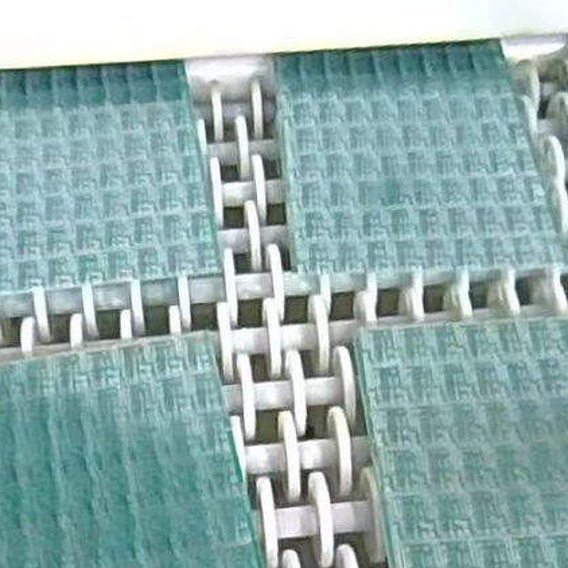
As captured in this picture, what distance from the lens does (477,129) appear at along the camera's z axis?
0.583 meters

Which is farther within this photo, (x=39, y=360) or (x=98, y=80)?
(x=98, y=80)

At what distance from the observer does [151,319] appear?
1.681 feet

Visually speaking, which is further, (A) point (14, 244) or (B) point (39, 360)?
(A) point (14, 244)

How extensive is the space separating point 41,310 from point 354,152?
195 millimetres

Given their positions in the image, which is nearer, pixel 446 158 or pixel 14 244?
pixel 14 244

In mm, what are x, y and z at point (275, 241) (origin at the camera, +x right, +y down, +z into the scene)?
(-5, -22, 540)

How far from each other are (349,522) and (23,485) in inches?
5.61

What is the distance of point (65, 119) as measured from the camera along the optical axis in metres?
0.580

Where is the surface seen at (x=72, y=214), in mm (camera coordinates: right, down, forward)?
(-112, -36, 527)

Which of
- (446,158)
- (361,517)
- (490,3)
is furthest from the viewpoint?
(490,3)

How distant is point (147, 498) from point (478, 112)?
310mm

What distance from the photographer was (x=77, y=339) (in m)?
0.484

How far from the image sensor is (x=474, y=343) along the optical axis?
47.5 cm

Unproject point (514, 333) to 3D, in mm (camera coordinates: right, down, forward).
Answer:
(110, 24, 480)

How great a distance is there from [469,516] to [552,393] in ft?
0.259

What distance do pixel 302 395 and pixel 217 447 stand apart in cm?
5.3

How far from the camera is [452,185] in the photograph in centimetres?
55.0

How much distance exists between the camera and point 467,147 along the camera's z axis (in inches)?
22.50

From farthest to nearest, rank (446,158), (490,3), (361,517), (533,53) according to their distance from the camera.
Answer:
(490,3) > (533,53) > (446,158) > (361,517)

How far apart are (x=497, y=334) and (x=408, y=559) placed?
0.418ft

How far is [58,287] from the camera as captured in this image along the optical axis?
0.494 m

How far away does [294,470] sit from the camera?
44.4 centimetres
